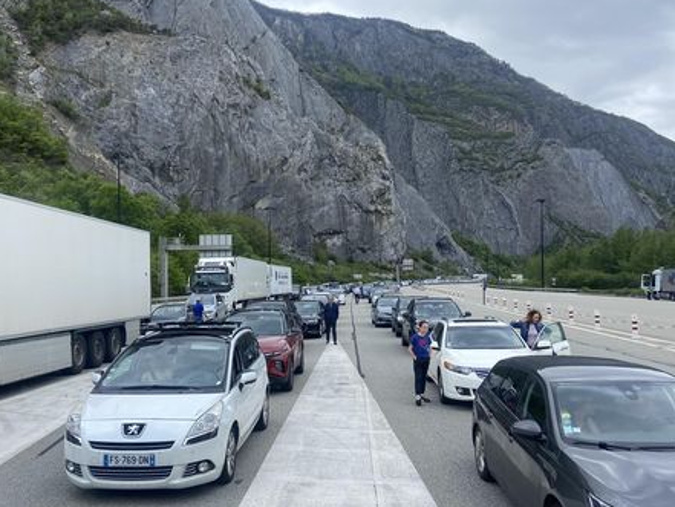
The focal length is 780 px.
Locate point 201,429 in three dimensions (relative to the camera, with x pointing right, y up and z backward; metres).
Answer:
(-1.32, -1.70, -7.50)

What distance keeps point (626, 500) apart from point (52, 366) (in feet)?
45.1

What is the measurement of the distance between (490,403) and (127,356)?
168 inches

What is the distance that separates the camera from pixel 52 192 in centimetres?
5447

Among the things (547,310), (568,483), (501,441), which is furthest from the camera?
(547,310)

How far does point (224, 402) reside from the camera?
26.6 ft

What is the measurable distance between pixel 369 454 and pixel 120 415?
3.24 metres

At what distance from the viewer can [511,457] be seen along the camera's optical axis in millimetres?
6776

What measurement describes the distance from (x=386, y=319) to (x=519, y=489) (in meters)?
29.5

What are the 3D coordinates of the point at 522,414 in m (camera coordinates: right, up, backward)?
(1.60, -1.39, -6.84)

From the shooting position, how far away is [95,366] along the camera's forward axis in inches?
758

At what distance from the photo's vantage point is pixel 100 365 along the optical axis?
19.6 meters

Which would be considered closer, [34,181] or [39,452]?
[39,452]

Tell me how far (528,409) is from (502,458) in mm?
635

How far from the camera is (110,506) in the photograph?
23.5ft

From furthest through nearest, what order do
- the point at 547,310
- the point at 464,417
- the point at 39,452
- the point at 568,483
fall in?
the point at 547,310
the point at 464,417
the point at 39,452
the point at 568,483

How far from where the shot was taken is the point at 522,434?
6.21m

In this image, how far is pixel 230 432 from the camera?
8.11 metres

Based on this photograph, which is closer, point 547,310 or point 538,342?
point 538,342

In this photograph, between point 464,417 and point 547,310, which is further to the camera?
point 547,310

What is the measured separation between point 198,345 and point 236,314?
9.08 m

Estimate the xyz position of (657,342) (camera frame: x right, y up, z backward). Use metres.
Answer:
(10.87, -3.03, -27.08)

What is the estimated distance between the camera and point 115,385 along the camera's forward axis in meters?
8.59
